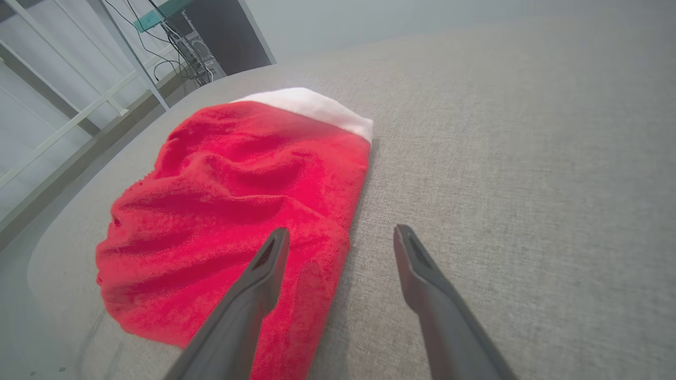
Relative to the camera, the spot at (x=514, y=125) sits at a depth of 160 millimeters.
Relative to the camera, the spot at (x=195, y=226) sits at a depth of 136 millimeters.
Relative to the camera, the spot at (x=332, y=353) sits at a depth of 119 millimeters.
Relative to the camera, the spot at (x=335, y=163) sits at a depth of 157 millimeters.
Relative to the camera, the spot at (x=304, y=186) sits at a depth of 152 millimeters.
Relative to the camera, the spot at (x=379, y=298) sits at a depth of 125 millimeters.
